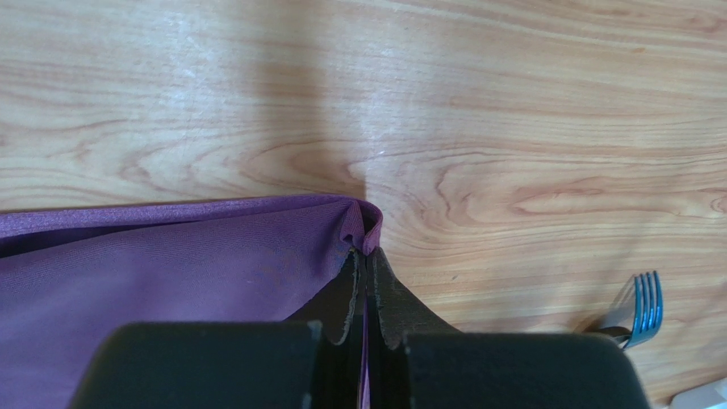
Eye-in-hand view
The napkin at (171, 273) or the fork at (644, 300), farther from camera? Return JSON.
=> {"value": "fork"}
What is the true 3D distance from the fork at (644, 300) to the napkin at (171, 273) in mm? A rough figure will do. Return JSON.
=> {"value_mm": 268}
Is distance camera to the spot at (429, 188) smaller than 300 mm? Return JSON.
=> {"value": true}
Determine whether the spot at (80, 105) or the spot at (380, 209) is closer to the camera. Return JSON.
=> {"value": "spot at (80, 105)"}
